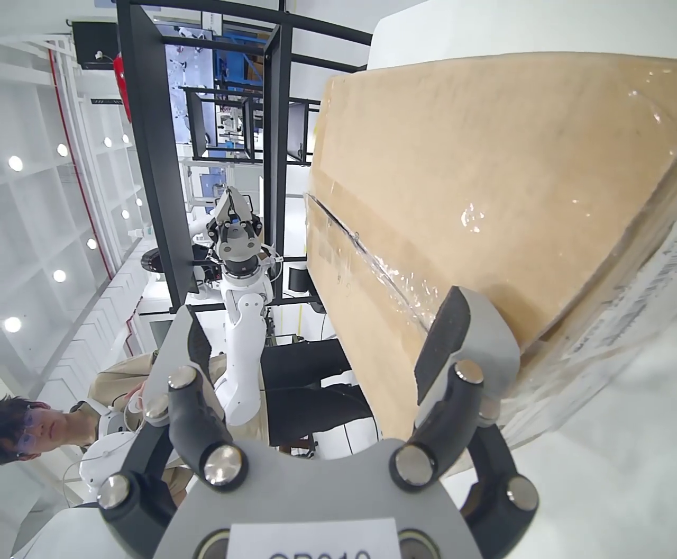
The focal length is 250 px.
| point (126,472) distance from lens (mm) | 65 |
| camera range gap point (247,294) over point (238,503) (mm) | 448 |
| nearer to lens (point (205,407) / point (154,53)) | point (205,407) |
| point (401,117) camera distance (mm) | 149 |
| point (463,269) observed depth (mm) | 118 |
